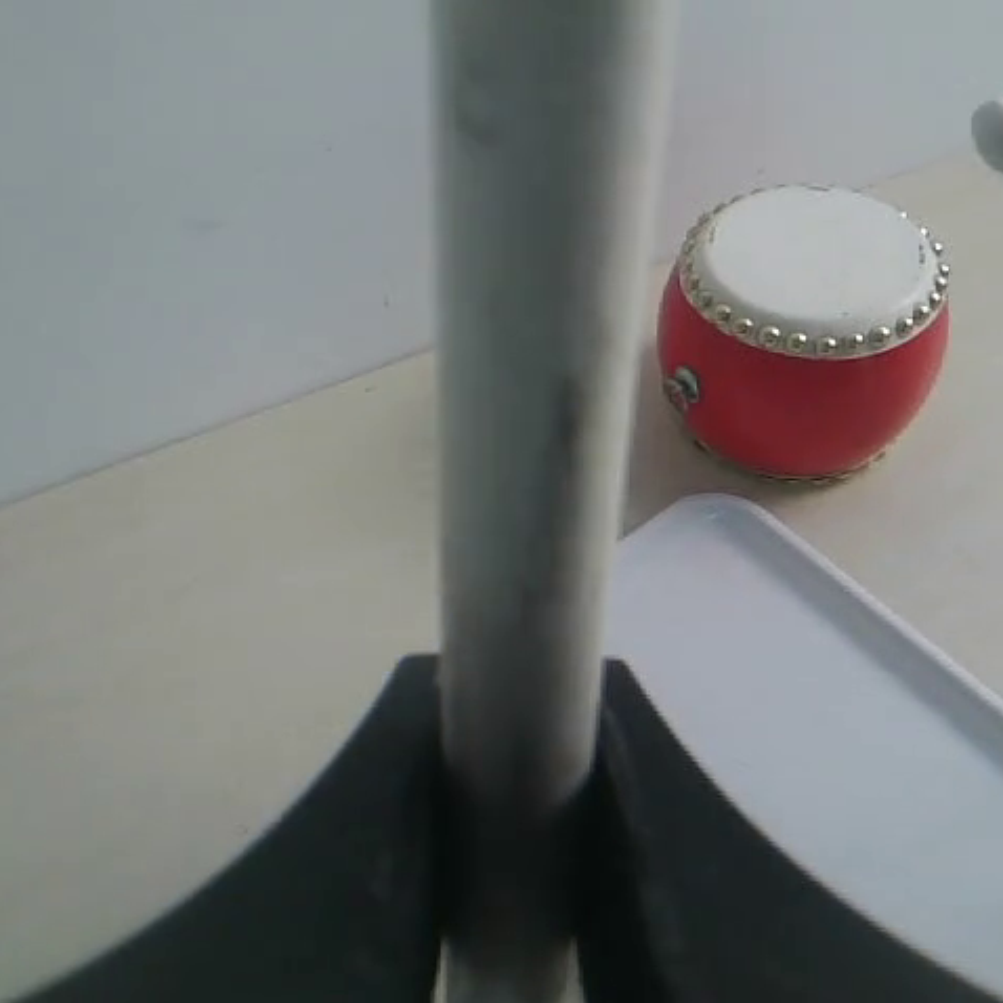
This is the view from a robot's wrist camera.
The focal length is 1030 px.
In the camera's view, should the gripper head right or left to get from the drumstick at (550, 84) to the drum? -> right
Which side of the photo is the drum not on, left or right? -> left
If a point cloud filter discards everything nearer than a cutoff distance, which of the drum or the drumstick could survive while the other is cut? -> the drum
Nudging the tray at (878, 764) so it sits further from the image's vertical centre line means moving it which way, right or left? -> right
